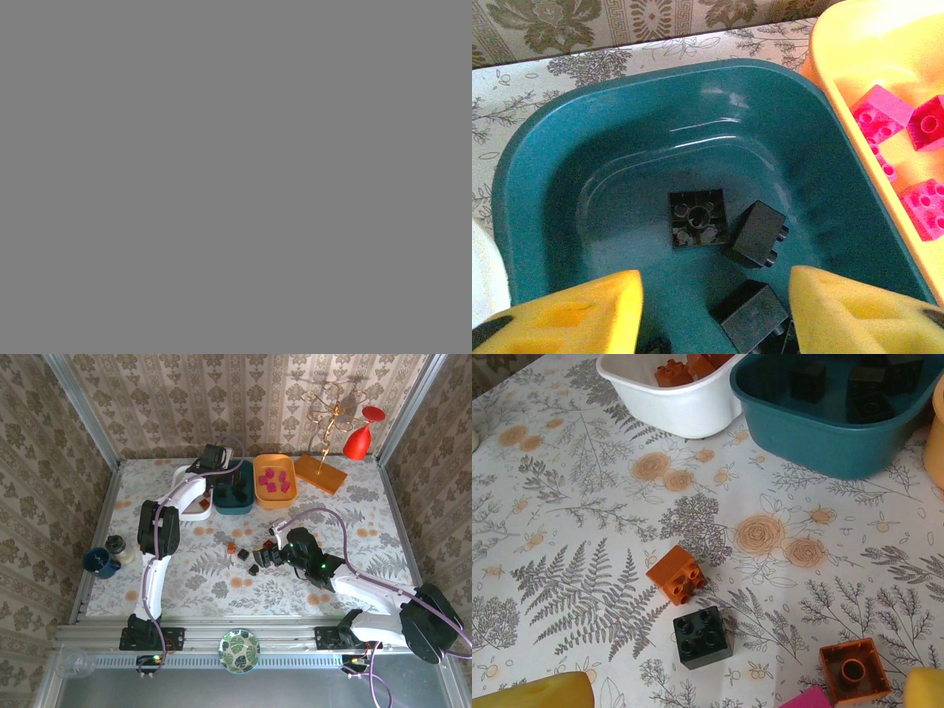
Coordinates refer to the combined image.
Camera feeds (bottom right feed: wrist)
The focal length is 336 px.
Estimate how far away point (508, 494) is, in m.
0.355
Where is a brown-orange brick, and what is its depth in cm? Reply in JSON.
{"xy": [855, 670], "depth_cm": 19.2}
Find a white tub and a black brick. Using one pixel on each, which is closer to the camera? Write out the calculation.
White tub: pixel (673, 405), depth ≈ 30.4 cm
Black brick: pixel (701, 637), depth ≈ 21.7 cm
Depths: 21.7 < 30.4
Answer: black brick
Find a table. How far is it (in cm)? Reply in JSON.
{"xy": [579, 466], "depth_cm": 36.1}
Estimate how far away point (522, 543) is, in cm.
31.3
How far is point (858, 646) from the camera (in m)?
0.198
